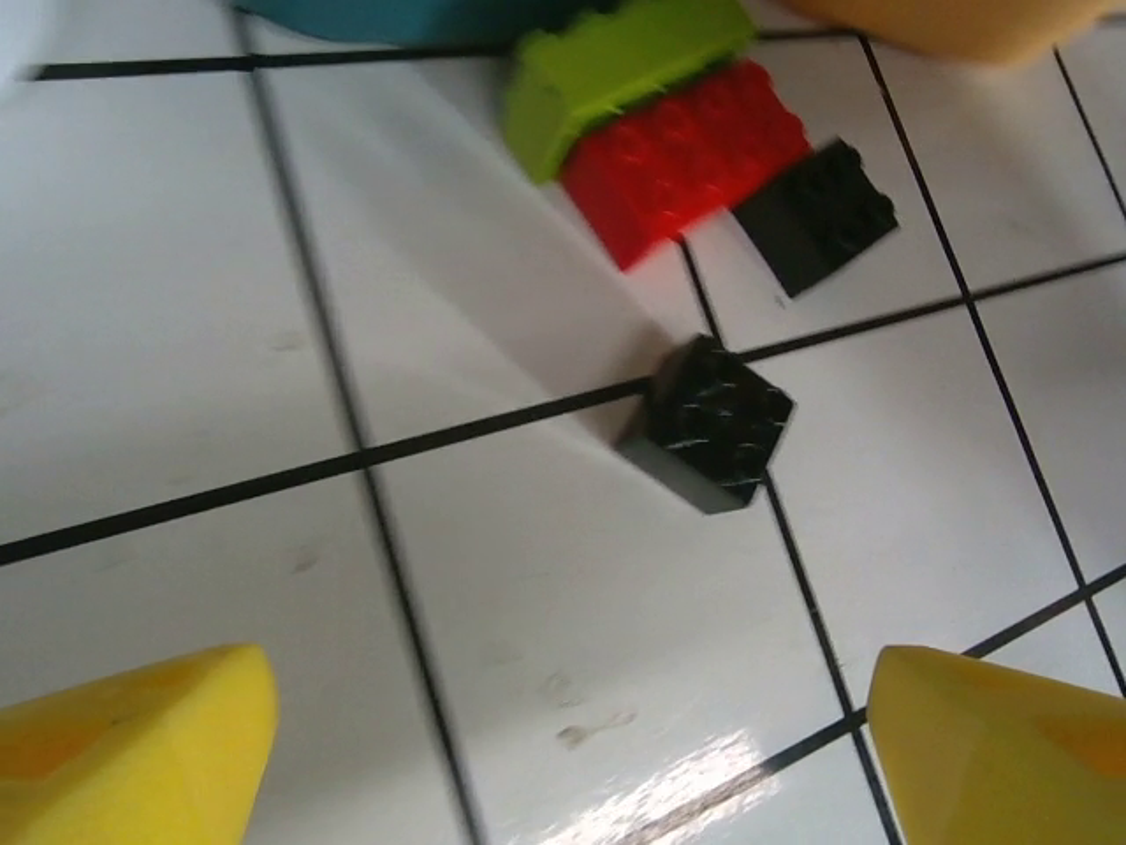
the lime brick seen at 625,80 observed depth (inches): 6.4
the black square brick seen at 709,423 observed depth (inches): 6.4
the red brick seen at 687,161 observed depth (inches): 6.9
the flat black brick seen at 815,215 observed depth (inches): 7.4
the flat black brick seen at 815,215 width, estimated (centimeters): 3.6
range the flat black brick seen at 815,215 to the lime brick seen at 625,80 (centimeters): 6.4
